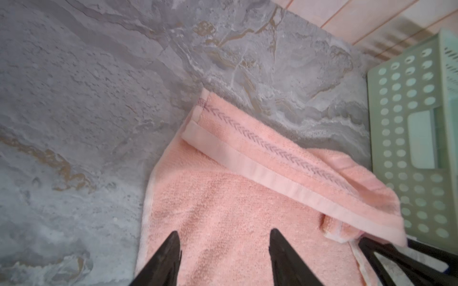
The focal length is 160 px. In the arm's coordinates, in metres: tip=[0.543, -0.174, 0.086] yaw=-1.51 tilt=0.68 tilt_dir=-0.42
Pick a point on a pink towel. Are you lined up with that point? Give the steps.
Pink towel: at (236, 183)
Where the gripper would land if lowered vertically: (198, 211)
Gap right in the picture ≈ 0.041 m
Gap up in the picture ≈ 0.024 m
Picture right, in the arm's axes = (cos(yaw), sin(yaw)) = (cos(-1.51), sin(-1.51)) = (0.061, -0.998)
Picture up, in the arm's axes = (-sin(yaw), cos(yaw)) = (0.998, 0.061)
Move = gap right × picture right + gap up × picture up = 0.041 × (0.061, -0.998) + 0.024 × (0.998, 0.061) = (0.026, -0.039) m
Target = tip + move = (0.543, -0.174) + (0.026, -0.039) = (0.569, -0.213) m
Distance to move = √(0.026² + (-0.039)²) = 0.047 m
Lined up (within 0.02 m)? 0.047 ≥ 0.02, so no
